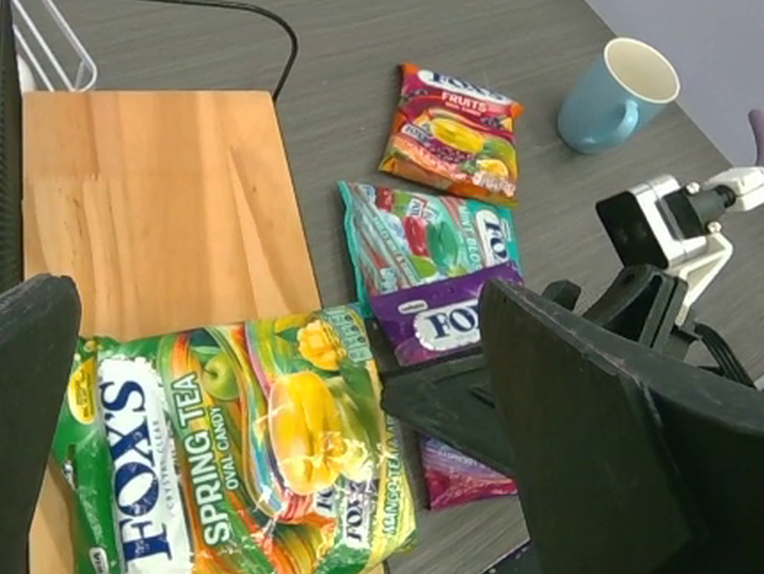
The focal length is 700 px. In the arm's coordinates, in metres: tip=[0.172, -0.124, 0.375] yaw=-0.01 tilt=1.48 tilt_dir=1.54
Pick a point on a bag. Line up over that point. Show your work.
Bag: pixel (238, 478)
Where the gripper would land: (185, 474)
Gap right in the image ≈ 0.021 m
Gap up in the image ≈ -0.002 m
Image right, in the arm's axes = (cos(yaw), sin(yaw)) = (cos(-0.01), sin(-0.01)) = (1.000, -0.010)
Image up, in the arm's axes = (-sin(yaw), cos(yaw)) = (0.010, 1.000)
Move = gap right × image right + gap up × image up = 0.021 × (1.000, -0.010) + (-0.002) × (0.010, 1.000) = (0.021, -0.002) m
Goal = tip + move = (0.172, -0.124) + (0.021, -0.002) = (0.193, -0.126) m
Length of the move = √(0.021² + (-0.002)²) = 0.021 m
Lined up to begin with (within 0.02 m)? 0.021 ≥ 0.02, so no
